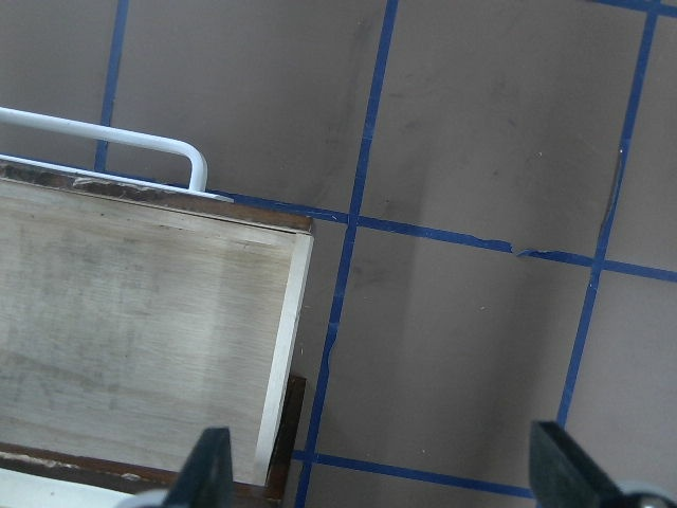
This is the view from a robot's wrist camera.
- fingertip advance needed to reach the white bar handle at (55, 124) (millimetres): 157
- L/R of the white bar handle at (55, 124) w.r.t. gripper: left
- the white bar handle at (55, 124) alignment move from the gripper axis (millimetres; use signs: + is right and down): (-190, -126)
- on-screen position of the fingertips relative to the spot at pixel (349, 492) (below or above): above
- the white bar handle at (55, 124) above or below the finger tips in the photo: above
